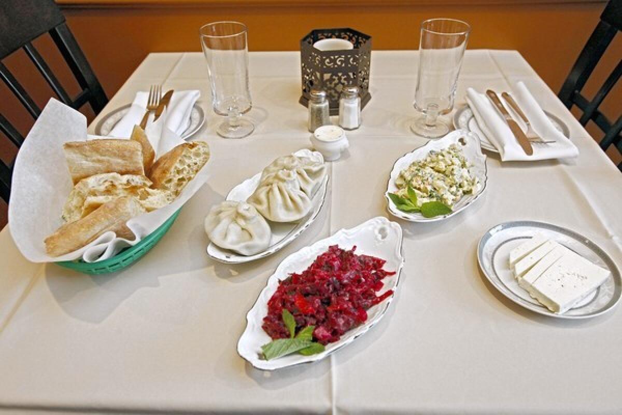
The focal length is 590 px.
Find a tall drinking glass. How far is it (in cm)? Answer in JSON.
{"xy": [438, 73], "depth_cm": 99.1}
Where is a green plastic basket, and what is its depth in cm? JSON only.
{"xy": [122, 255], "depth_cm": 70.6}
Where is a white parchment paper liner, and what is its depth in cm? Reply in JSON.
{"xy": [57, 184], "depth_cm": 77.8}
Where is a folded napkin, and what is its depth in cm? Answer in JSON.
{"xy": [506, 135], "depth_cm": 92.1}
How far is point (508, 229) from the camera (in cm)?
75.5
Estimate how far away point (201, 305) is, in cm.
69.1
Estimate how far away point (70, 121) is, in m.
0.81
